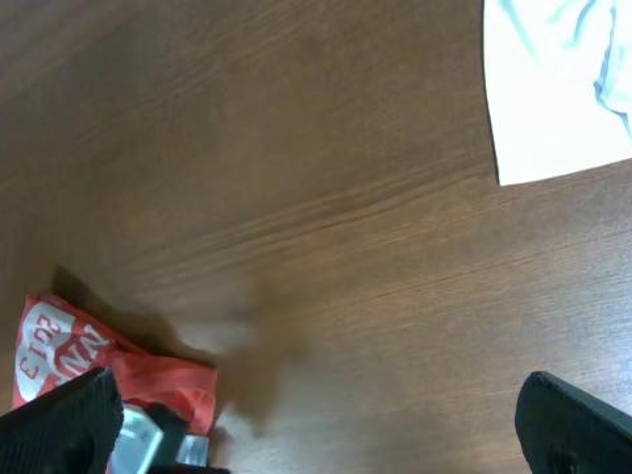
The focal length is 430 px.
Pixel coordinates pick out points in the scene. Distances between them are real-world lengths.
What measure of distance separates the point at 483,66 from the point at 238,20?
22.3 cm

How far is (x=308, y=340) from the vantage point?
417mm

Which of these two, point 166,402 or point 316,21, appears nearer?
point 316,21

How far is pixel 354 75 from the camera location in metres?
0.37

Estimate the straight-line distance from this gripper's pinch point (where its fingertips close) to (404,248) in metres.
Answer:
0.29

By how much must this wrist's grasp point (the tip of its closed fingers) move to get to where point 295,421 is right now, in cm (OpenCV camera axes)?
(-2.1, 15.4, 34.0)

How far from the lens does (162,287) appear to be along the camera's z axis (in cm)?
46.5

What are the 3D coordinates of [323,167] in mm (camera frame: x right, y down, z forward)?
(7, -63, 388)

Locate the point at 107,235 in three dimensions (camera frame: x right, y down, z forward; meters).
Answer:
(-0.235, -0.002, 0.480)

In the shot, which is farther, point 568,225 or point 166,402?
point 166,402

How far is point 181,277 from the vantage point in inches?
17.93

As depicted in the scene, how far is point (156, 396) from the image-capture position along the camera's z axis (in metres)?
0.43

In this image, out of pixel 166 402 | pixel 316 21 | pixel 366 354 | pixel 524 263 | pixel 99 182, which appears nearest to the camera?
pixel 524 263

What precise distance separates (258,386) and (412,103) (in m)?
0.31

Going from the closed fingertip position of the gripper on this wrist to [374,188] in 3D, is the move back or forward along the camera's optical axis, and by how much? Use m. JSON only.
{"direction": "forward", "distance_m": 0.280}

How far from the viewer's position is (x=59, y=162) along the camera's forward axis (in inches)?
19.23

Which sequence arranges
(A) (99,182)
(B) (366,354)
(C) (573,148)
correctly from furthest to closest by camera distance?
(A) (99,182) > (B) (366,354) > (C) (573,148)

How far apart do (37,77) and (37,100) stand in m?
0.03

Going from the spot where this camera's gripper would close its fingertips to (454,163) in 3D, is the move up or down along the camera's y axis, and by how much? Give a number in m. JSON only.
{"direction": "up", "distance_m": 0.095}

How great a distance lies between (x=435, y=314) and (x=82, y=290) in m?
0.40

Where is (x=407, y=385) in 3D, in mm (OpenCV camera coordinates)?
(84, 136, 391)

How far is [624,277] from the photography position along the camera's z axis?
0.32 m

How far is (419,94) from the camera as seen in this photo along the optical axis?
0.35 meters

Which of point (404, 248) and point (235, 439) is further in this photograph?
point (235, 439)

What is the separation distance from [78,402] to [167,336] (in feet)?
1.37

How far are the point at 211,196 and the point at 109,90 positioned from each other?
0.16m

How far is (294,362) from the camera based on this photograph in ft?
1.40
